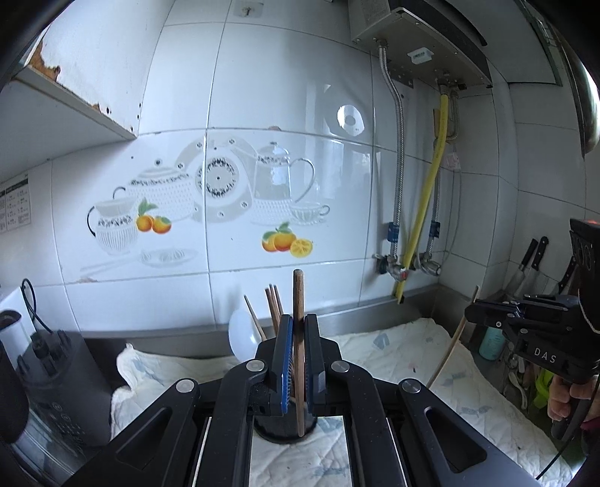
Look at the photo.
Need depth of the spot at pixel <300, 347> from the camera. Reply in plain English.
119mm.

Which of the spot at pixel <254, 378> and the spot at pixel <489, 304> is at the front, depth-wise? Reply in plain English.
The spot at pixel <254, 378>, I think.

Say the depth of the spot at pixel <335, 411>. Reply in plain English.
The spot at pixel <335, 411> sits about 66mm away.

Taking 300mm as the threshold, is the spot at pixel <267, 220> beyond it from the camera? Yes or no?
Yes

What is the distance between the camera and the spot at pixel <386, 126>? Reply in plain English.
Approximately 432mm.

What is the direct line distance between the spot at pixel <335, 411> and the spot at pixel <489, 304>? Reply in plain English.
Roughly 192mm.

